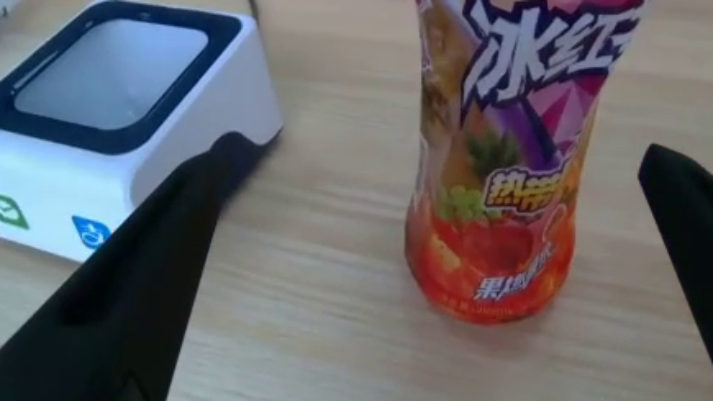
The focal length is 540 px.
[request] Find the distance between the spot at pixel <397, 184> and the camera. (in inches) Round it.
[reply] 11 in
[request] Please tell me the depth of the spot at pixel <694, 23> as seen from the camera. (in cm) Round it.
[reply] 35 cm
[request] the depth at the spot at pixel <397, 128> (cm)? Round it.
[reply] 30 cm
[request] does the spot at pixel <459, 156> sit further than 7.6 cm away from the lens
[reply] Yep
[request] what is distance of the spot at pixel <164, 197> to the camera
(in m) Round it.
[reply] 0.10 m
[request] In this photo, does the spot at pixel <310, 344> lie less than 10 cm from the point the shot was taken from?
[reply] Nope
